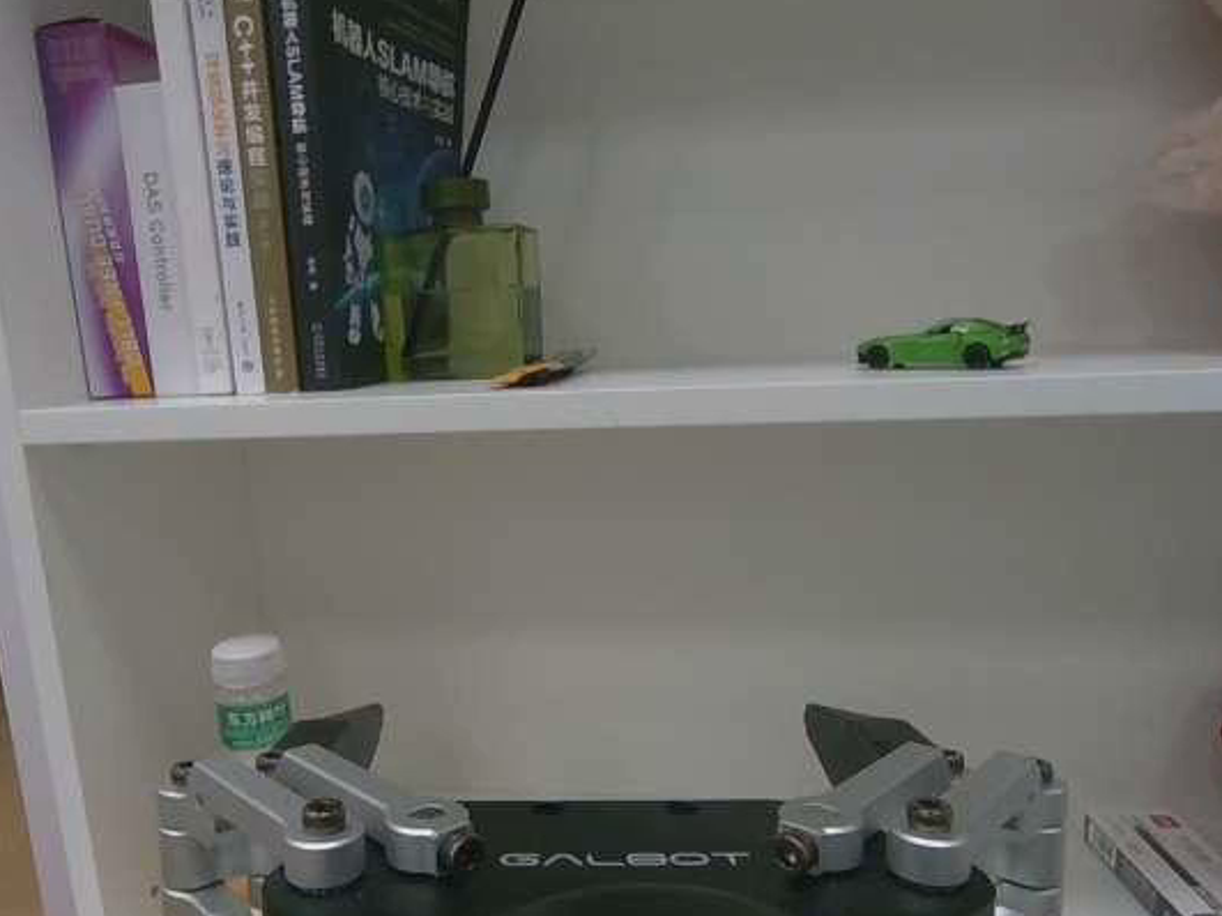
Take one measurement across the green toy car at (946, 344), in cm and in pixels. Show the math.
Physical size ≈ 8.1 cm
Endpoints: (859, 344), (1029, 344)
Size in pixels = 1029 − 859 = 170 px
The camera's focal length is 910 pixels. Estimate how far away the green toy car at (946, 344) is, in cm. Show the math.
Distance = focal length × physical size / size in pixels = 910 × 8.1 / 170 = 43.4 cm
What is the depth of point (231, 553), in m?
0.692
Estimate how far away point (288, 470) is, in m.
0.715
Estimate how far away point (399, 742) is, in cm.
75.0
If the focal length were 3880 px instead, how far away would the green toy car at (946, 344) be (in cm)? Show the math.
Distance = focal length × physical size / size in pixels = 3880 × 8.1 / 170 = 184.9 cm
